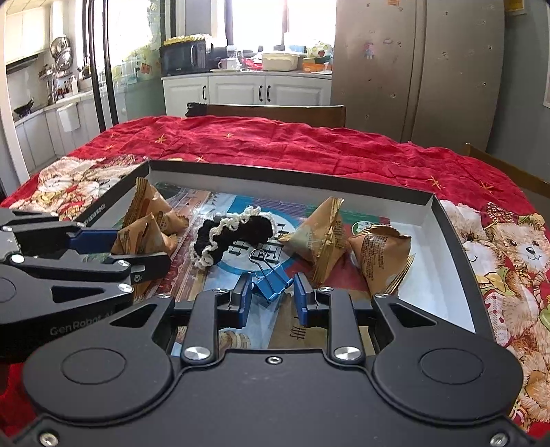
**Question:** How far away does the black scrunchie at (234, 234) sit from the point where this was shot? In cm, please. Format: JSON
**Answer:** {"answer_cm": 17.3}

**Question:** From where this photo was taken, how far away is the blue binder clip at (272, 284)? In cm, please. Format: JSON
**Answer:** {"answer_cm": 17.2}

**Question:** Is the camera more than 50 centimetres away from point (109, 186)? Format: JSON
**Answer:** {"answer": false}

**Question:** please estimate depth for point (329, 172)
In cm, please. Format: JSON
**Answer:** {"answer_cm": 32.9}

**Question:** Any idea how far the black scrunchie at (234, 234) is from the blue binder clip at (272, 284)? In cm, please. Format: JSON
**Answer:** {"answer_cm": 4.3}

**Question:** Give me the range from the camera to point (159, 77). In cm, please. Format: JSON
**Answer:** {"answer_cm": 185.7}

